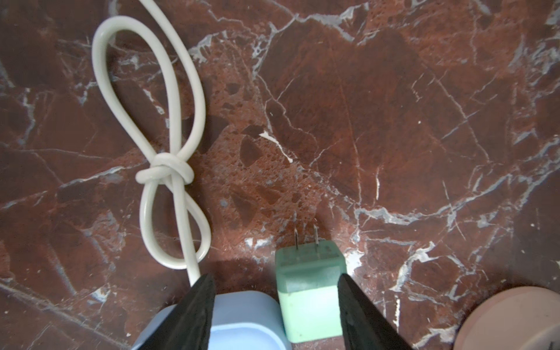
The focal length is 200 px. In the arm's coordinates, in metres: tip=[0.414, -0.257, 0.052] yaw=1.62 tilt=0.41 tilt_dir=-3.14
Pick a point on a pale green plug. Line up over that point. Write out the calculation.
Pale green plug: pixel (309, 302)
Spot straight below the gripper: (276, 267)
Error right in the picture ≈ 0.019 m
Error up in the picture ≈ -0.018 m
Picture right, in the arm's axes = (cos(yaw), sin(yaw)) = (cos(1.62), sin(1.62)) = (-0.049, 0.999)
Picture up, in the arm's axes = (-sin(yaw), cos(yaw)) = (-0.999, -0.049)
Move = error right × picture right + error up × picture up = 0.019 × (-0.049, 0.999) + (-0.018) × (-0.999, -0.049) = (0.017, 0.020) m
Goal = tip + move = (0.414, -0.257) + (0.017, 0.020) = (0.431, -0.237) m
Distance to move = √(0.017² + 0.020²) = 0.026 m
Lined up before the move (within 0.02 m)? 0.026 ≥ 0.02, so no
